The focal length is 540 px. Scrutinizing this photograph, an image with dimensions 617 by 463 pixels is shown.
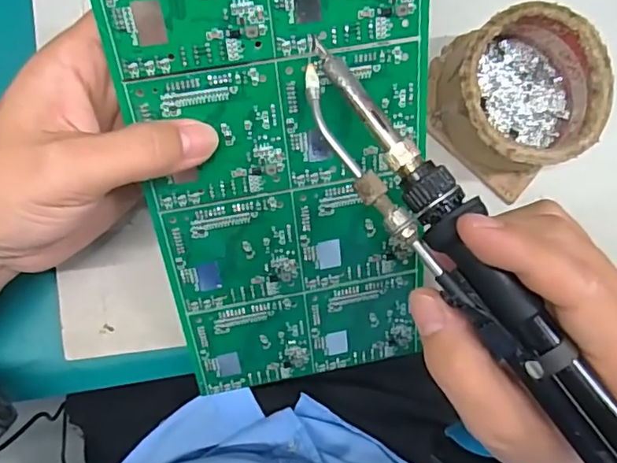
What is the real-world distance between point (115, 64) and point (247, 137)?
2.34 inches

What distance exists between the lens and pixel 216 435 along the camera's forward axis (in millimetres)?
475

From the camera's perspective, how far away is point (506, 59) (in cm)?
31.7

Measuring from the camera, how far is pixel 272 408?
475 mm

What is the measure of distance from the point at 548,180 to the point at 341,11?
0.604 feet

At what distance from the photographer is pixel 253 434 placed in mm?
465

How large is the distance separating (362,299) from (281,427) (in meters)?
0.220

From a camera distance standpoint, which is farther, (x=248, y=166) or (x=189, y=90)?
(x=248, y=166)

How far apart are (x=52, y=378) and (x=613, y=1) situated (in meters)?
0.396

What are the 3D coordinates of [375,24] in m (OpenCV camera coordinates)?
(0.027, -0.083, 0.215)

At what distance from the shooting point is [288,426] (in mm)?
454

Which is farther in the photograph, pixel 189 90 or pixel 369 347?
pixel 369 347

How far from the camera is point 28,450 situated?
1061mm

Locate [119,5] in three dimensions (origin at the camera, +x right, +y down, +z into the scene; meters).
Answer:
(-0.070, -0.083, 0.194)

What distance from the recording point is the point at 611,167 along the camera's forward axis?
328 mm

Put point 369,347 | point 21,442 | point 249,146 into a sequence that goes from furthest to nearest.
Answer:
point 21,442
point 369,347
point 249,146

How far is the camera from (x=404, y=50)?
0.223m

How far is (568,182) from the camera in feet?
1.069

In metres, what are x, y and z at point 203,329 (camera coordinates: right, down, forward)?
(-0.055, 0.050, 0.280)

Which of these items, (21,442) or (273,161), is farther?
(21,442)

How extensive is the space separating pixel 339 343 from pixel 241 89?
15.4 cm

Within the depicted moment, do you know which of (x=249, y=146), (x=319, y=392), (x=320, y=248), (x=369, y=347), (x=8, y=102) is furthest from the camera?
(x=319, y=392)

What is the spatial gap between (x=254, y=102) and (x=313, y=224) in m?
0.067
